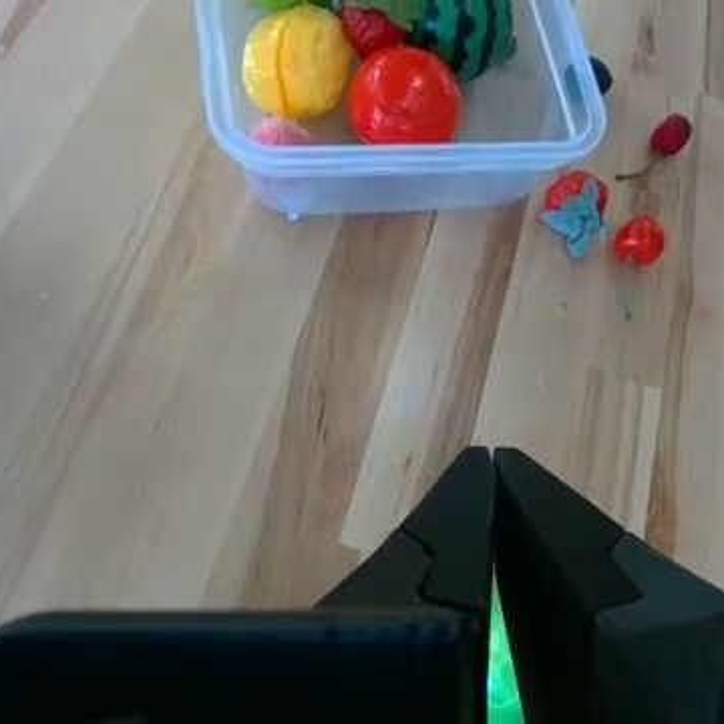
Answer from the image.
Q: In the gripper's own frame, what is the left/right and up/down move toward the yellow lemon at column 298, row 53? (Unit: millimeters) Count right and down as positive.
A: -79, -90
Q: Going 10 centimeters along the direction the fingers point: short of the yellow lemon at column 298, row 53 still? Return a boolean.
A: True
